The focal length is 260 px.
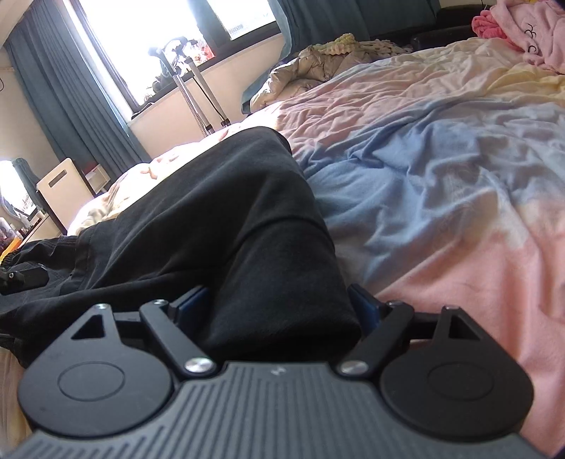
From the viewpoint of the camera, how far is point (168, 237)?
160 mm

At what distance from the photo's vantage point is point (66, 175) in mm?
1104

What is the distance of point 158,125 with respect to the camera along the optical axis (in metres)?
1.602

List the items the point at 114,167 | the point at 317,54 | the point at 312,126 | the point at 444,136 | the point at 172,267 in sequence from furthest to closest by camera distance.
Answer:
the point at 114,167 → the point at 317,54 → the point at 312,126 → the point at 444,136 → the point at 172,267

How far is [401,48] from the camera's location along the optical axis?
115.3 cm

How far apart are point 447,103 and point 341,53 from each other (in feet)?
3.288

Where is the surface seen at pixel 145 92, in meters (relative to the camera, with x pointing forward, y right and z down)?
(1.653, -1.006, -1.035)

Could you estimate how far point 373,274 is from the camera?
5.70 inches

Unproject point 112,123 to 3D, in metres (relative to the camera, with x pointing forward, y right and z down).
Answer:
(1.472, -1.139, -0.726)

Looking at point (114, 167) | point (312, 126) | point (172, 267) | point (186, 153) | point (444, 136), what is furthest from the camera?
point (114, 167)

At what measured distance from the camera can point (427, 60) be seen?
45.6cm

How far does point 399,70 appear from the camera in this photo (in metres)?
0.425

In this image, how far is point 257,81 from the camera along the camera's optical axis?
4.512 feet

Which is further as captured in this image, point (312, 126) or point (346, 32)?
point (346, 32)

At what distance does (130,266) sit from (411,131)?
0.917ft

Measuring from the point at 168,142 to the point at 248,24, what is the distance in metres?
1.003

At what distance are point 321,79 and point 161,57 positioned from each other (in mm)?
846

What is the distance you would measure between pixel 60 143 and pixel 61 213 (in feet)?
2.999

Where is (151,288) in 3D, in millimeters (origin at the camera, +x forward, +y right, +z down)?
(139, -73, 36)

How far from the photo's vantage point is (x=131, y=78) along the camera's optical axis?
1.556 meters

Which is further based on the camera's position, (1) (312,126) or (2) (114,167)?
(2) (114,167)

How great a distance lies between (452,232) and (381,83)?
405 mm

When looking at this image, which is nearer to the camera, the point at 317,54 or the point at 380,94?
the point at 380,94
